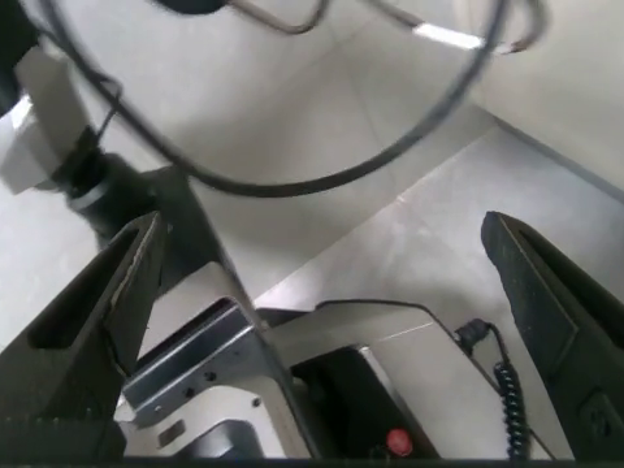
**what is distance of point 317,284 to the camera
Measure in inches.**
39.8

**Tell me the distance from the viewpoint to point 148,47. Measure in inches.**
22.5

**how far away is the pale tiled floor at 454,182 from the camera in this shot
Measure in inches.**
38.2

